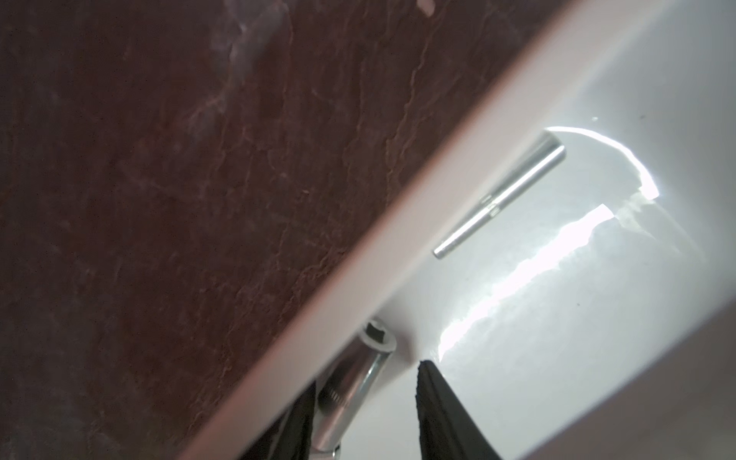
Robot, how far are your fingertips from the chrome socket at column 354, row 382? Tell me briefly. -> The separation between the fingertips and the chrome socket at column 354, row 382 measures 9 millimeters.
